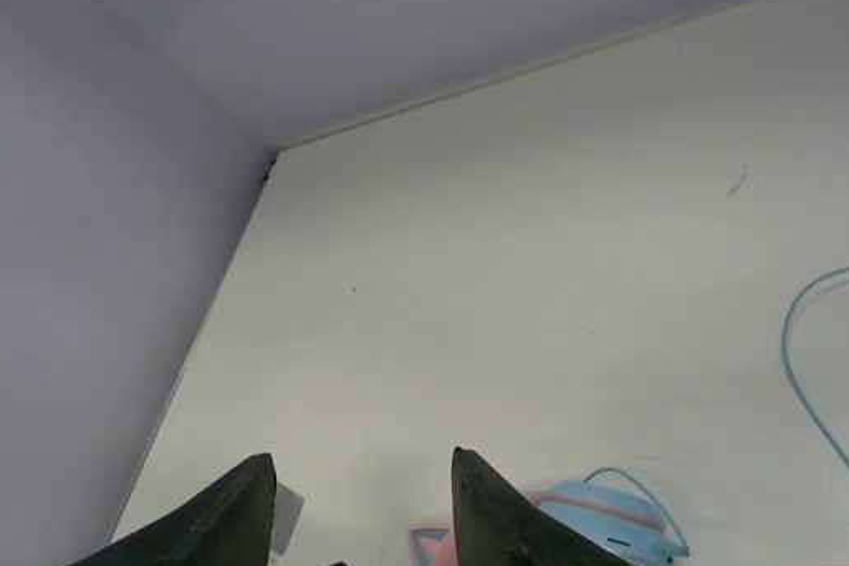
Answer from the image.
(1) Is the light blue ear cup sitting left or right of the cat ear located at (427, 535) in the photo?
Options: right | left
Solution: right
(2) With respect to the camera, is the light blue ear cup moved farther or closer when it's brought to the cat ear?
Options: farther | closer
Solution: farther
